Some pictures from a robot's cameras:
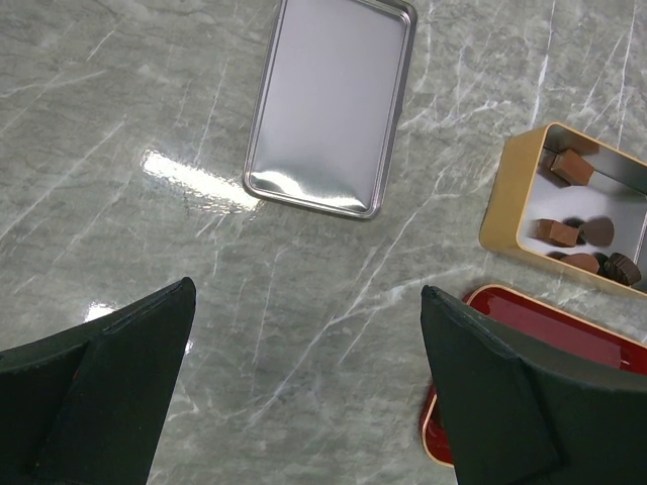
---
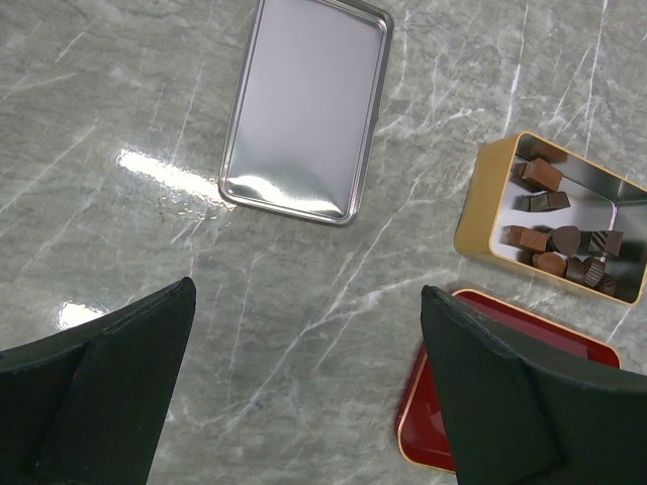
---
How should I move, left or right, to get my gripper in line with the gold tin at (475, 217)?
For the gold tin at (475, 217), it's right.

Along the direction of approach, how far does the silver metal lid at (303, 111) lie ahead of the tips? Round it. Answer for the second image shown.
That'd be 0.22 m.

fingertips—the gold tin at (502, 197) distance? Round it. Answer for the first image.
Something like 0.28 m.

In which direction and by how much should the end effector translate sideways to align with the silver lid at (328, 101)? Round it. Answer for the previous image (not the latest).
0.01 m to the right to line up with the silver lid at (328, 101).

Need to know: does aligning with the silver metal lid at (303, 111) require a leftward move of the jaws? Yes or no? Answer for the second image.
Yes.

